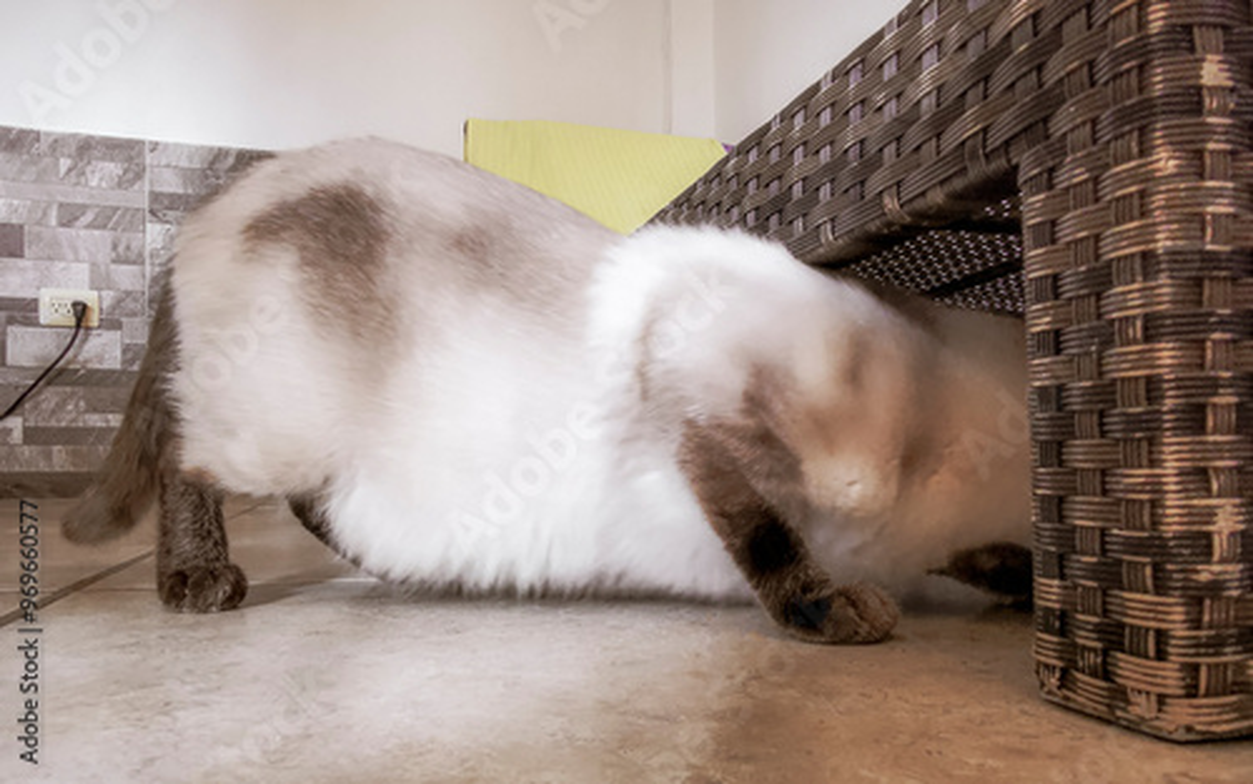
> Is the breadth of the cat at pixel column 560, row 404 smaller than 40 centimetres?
Yes.
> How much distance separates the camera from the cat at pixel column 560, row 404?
64.7 centimetres.
